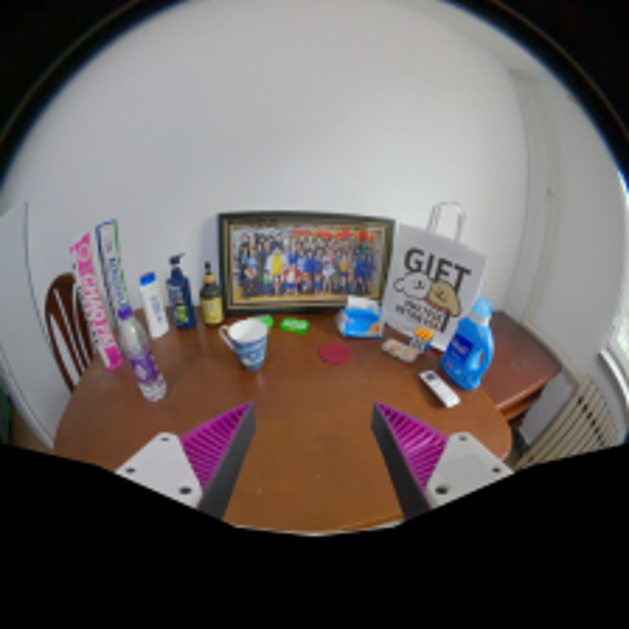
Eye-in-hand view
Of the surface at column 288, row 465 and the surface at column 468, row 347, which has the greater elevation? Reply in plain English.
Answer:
It's the surface at column 468, row 347.
